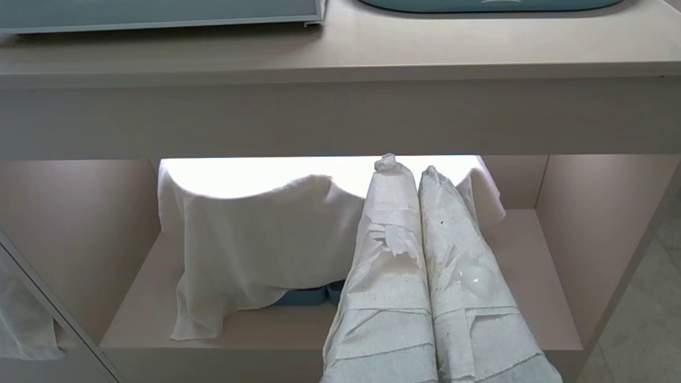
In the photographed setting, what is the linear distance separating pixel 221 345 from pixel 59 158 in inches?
15.90

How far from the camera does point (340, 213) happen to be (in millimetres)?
679

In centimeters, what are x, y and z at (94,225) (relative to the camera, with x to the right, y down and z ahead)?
(-41.7, 5.8, 79.3)

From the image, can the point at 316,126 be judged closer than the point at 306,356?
Yes

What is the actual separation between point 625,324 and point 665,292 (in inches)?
7.44

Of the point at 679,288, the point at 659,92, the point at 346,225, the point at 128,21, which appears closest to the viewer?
the point at 659,92

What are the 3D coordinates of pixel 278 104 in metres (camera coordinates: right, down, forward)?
(-0.060, -0.084, 0.447)

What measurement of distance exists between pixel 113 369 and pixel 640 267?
1.392 m

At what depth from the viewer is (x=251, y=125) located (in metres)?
0.469

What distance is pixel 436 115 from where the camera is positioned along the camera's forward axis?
441mm

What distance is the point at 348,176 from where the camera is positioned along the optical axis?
680mm

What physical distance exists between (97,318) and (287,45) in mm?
614

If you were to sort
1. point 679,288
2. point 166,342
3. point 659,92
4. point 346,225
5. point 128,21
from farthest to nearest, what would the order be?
point 679,288, point 166,342, point 346,225, point 128,21, point 659,92

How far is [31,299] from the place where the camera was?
79.9cm

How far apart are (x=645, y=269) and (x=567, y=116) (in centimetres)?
112.8

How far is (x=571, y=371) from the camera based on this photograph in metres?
0.735

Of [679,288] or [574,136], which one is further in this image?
[679,288]

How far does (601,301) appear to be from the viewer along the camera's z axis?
63.3 centimetres

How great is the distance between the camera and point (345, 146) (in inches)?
18.78

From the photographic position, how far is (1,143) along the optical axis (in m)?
0.515

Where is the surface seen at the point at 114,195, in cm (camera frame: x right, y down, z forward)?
(-41.0, 0.8, 85.1)

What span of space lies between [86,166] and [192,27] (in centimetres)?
40.4

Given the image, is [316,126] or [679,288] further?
[679,288]
